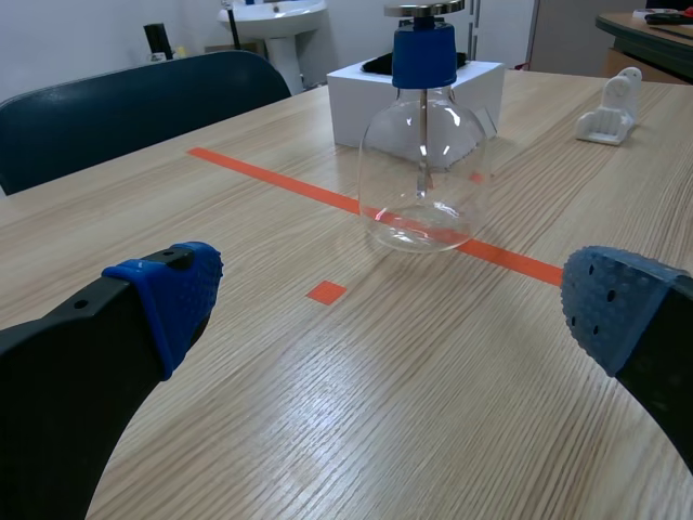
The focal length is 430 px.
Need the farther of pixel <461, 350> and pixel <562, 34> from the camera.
pixel <562, 34>
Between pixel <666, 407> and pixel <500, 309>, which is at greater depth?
pixel <500, 309>
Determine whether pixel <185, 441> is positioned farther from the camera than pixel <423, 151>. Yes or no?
no
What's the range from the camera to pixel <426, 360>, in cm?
22.7
